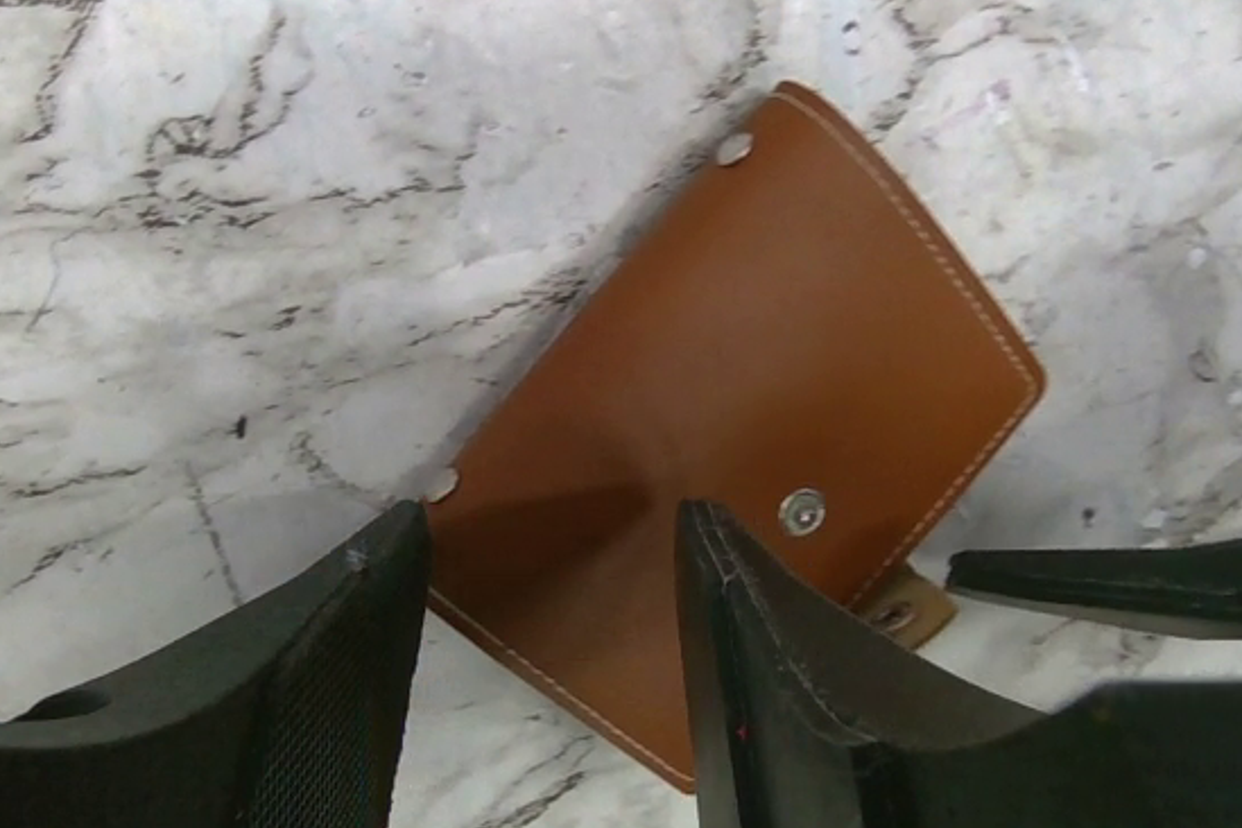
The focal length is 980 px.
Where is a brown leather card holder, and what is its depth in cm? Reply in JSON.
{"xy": [792, 376], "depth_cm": 16.8}
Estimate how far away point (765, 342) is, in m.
0.17
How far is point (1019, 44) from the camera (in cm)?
19.0
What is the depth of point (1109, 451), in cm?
23.5
